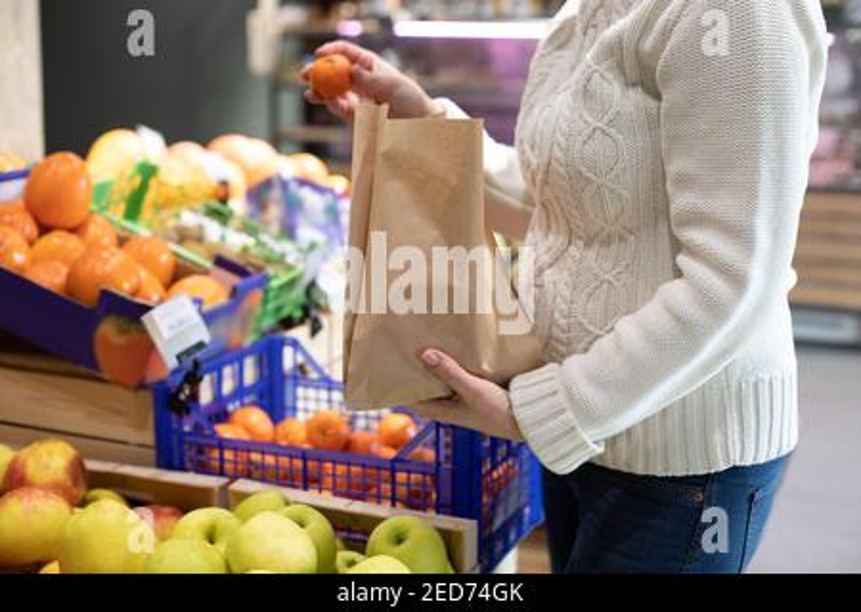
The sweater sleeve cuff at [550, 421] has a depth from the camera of 1.73 m.
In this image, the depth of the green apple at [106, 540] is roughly 1.71 m.
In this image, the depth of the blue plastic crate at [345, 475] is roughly 2.09 m.
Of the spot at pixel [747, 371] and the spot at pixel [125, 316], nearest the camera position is the spot at pixel [747, 371].
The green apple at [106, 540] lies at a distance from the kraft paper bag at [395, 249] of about 0.41 m.
